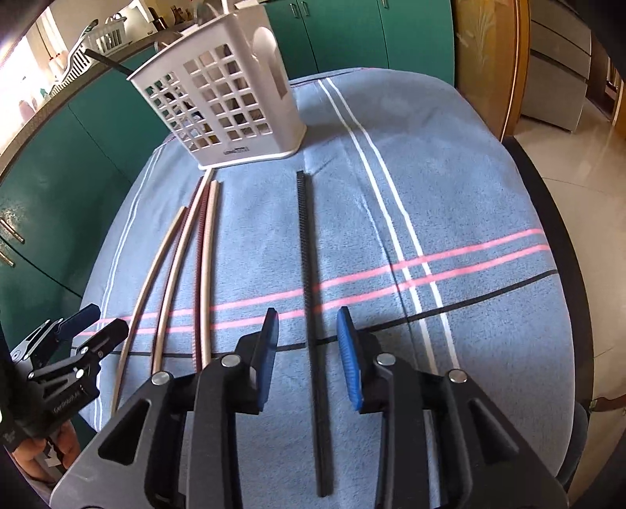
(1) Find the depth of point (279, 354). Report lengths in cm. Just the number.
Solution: 13.6
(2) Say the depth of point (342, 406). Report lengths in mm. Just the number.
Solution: 112
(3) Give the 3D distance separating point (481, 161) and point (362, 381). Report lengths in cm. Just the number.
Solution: 21.0
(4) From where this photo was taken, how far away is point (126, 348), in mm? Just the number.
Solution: 160
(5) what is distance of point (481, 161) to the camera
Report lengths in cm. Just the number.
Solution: 16.6
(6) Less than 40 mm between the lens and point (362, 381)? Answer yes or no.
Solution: no
